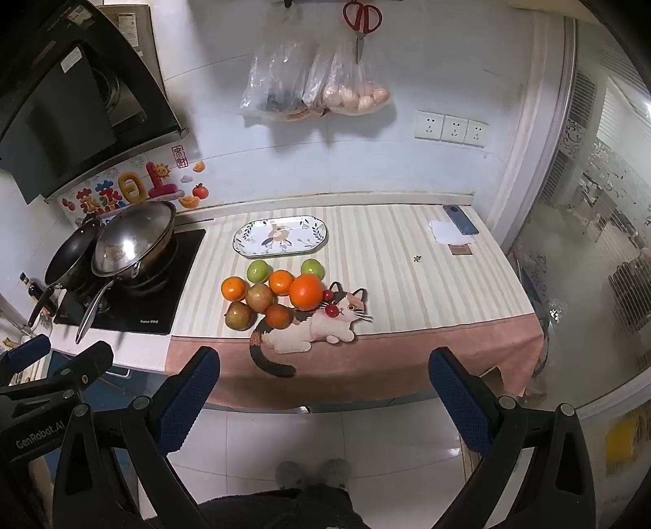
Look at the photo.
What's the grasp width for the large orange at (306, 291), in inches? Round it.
Best guess: 3 in.
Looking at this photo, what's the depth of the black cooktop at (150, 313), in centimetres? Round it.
Close to 58 cm.
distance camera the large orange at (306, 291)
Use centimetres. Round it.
The large orange at (306, 291) sits about 55 cm away.
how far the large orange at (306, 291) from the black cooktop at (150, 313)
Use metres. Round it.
approx 0.46 m
